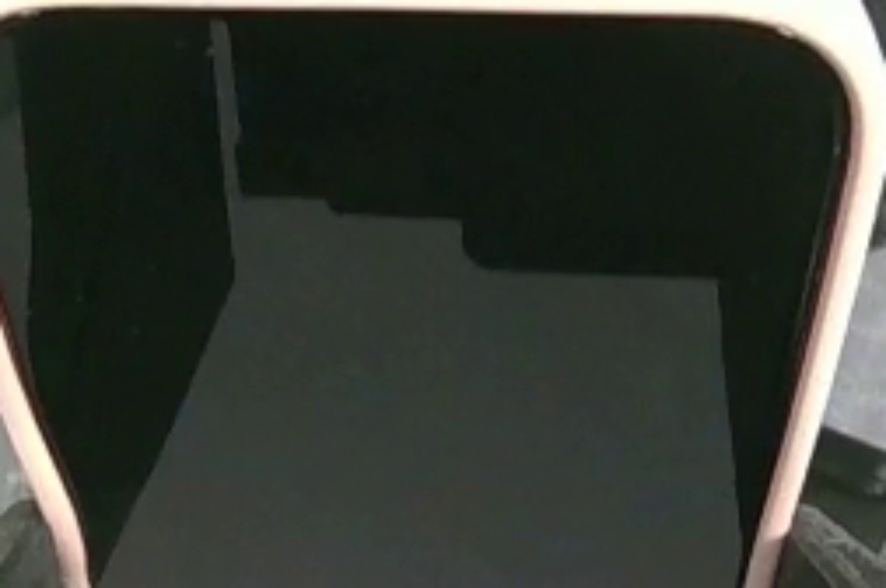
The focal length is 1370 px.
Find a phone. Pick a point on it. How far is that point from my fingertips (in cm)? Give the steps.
Where the fingertips would meet: at (431, 537), depth ≈ 14.9 cm
Phone: at (404, 257), depth ≈ 11.3 cm
Forward = object depth - fingertip depth = 11.3 - 14.9 = -3.6 cm
Right of the fingertips ≈ -0.2 cm
Down from the fingertips ≈ -2.8 cm
Straight-line distance = √(forward² + right² + down²) = √((-3.6)² + (-0.2)² + (-2.8)²) = 4.6 cm
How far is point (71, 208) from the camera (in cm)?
11.2
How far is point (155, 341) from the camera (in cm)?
12.1
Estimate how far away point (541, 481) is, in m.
0.131
